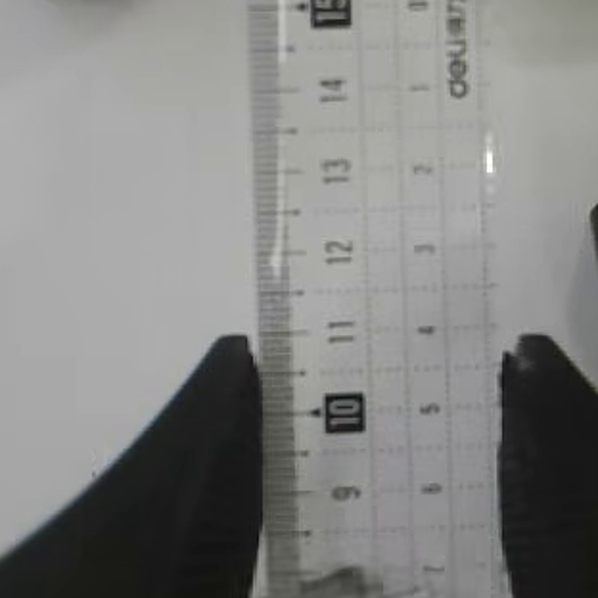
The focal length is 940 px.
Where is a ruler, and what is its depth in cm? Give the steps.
Position in the image: (376, 351)
Edge pixels: (260, 319), (494, 311)
Apparent size = √((494 − 260)² + (319 − 311)²) = 234 px
True size ≈ 2.9 cm
Depth = focal length × true size / apparent size = 940 × 2.9 / 234 = 11.6 cm
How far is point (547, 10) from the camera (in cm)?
29.1
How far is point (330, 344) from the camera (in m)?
0.11
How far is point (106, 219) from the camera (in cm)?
26.4
